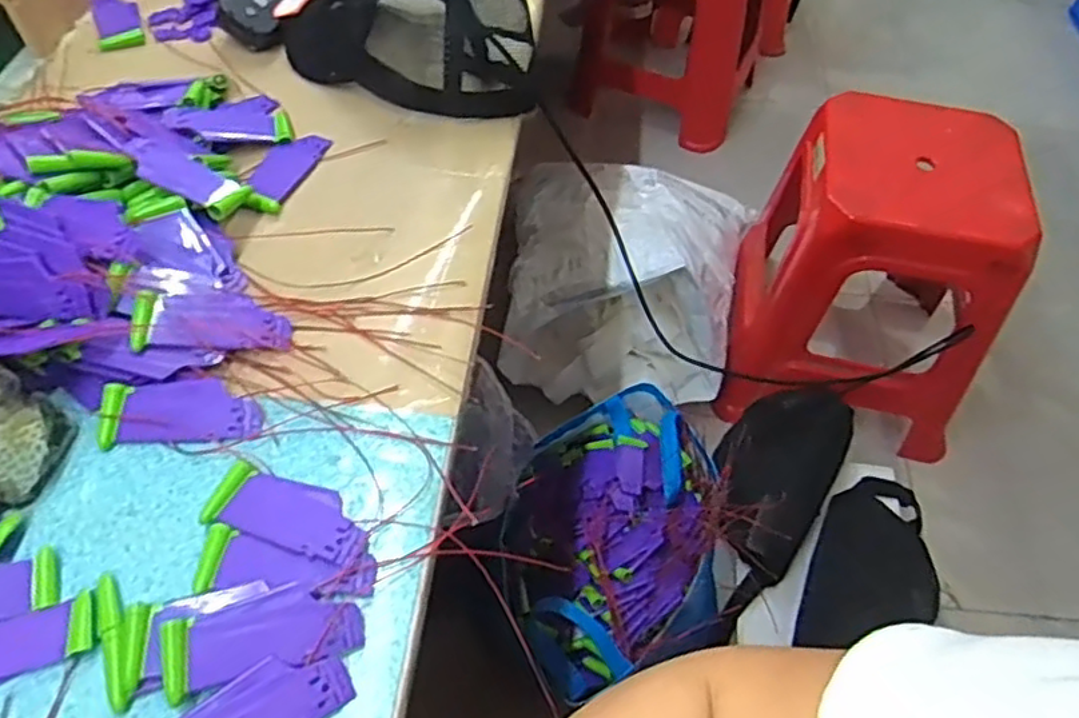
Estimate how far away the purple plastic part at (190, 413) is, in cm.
44.5
